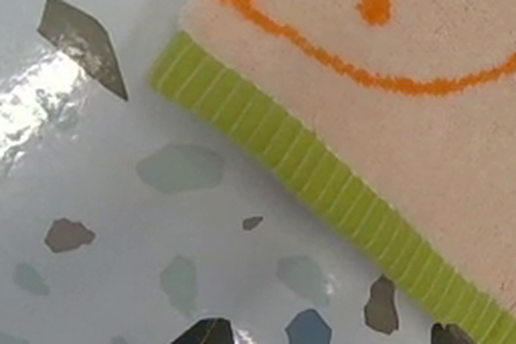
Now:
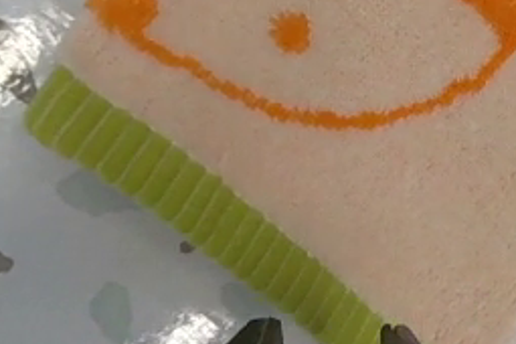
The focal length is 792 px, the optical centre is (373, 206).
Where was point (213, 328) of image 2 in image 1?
[270, 298]
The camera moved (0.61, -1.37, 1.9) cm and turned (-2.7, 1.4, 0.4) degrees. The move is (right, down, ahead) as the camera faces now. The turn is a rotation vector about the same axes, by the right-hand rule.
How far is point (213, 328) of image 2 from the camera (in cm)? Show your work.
Match in image 1: (270, 298)
Lens distortion: small
With the camera's turn undone = (270, 298) rotated by (2.7, -1.4, -0.4) degrees = (251, 261)
Disparity in y = 261 - 328 = -67 px
Pixels from centre = 261 - 206 = 55 px
Depth = (focal length * move down - pixels from centre * move ahead) / disparity = (792 * (-1.37) - 55 * 1.9) / (-67) = (-1085.04 - 104.5) / (-67) = -1189.54 / (-67) = 17.8 cm
